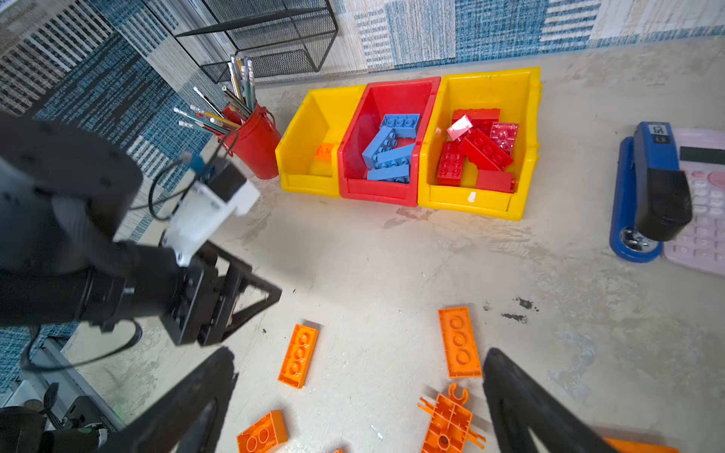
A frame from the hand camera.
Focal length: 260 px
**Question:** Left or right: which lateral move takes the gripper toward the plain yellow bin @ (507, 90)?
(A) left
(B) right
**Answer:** B

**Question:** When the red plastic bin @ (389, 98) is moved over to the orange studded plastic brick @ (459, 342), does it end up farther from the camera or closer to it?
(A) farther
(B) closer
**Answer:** B

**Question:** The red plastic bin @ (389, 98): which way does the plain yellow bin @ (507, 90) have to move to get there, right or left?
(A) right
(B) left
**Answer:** B

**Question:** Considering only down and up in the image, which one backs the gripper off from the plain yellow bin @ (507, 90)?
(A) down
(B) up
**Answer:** A

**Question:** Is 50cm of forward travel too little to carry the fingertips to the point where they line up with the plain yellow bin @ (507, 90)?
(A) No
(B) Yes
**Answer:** A

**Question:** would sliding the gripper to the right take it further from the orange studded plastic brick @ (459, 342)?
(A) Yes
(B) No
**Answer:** B

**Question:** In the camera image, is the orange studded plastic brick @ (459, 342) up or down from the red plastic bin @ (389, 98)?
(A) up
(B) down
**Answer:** B

